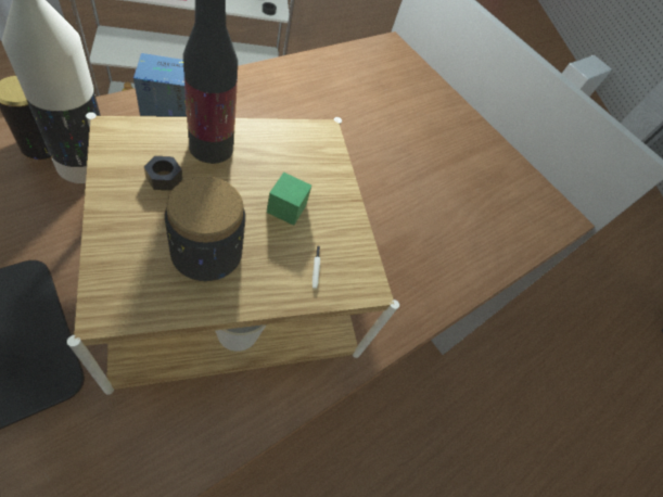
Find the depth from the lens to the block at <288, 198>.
542 millimeters

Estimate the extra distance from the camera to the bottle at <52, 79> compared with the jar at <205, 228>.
149 millimeters

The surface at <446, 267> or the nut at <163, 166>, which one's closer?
the nut at <163, 166>

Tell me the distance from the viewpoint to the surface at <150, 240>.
516 millimeters

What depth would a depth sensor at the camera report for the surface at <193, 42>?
467 millimeters

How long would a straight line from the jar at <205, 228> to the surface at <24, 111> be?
450 millimeters

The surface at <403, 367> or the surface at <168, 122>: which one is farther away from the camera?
the surface at <403, 367>

